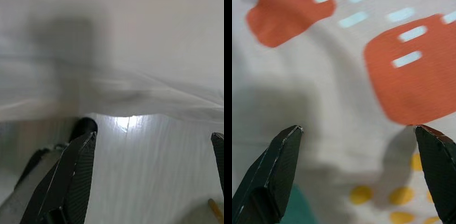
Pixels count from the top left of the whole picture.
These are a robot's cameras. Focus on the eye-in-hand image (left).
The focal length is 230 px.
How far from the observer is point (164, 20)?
0.669ft

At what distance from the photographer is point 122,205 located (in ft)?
2.39

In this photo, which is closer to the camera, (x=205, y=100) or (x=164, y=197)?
(x=205, y=100)

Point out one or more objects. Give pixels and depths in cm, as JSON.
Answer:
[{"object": "sheet", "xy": [180, 62], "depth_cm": 21.5}, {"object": "pale floor", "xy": [153, 190], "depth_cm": 72.8}]

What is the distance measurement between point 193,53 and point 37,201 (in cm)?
19.4

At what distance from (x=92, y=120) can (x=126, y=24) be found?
49.4cm

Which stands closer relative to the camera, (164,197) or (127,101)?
(127,101)

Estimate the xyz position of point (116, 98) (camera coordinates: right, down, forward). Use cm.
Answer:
(0.5, -1.5, 25.5)

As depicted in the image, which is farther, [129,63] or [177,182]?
[177,182]

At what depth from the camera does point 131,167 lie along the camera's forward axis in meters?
0.71

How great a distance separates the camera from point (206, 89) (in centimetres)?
22.9

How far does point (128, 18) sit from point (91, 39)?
0.04 m

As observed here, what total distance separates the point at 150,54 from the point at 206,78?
0.213 feet

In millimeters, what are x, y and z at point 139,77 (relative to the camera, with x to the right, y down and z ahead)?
(27, -34, 221)

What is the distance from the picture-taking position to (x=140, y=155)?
27.94 inches

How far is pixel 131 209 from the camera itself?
73.2 centimetres

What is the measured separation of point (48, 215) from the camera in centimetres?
6.7

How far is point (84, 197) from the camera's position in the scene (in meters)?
0.09
